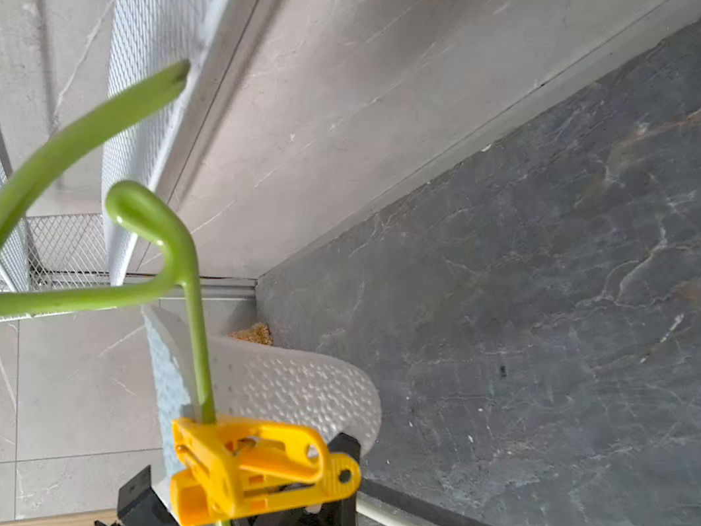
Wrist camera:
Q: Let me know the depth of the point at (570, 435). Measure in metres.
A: 0.347 m.
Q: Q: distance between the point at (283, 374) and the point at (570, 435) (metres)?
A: 0.211 m.
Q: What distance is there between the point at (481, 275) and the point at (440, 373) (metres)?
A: 0.093 m.
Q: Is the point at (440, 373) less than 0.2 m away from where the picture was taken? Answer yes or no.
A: No.
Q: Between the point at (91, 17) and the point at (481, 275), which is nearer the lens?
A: The point at (91, 17).
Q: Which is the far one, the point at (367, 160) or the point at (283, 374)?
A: The point at (367, 160).
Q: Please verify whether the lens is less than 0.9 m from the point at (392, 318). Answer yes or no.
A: Yes.
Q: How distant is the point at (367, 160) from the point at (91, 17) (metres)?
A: 0.281 m.
